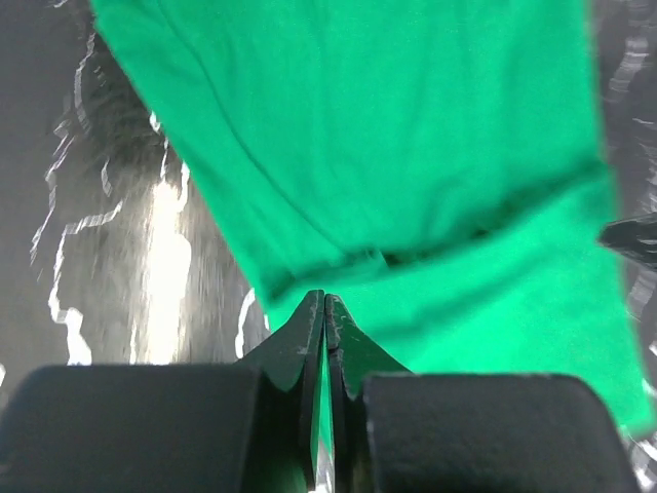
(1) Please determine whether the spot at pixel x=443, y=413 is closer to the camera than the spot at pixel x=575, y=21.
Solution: yes
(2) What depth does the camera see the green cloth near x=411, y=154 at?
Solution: roughly 21.6 centimeters
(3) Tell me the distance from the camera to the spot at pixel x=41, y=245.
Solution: roughly 20.7 centimeters
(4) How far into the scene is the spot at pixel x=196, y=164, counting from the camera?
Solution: roughly 20.5 centimeters
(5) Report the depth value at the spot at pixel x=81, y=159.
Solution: roughly 19.9 centimeters
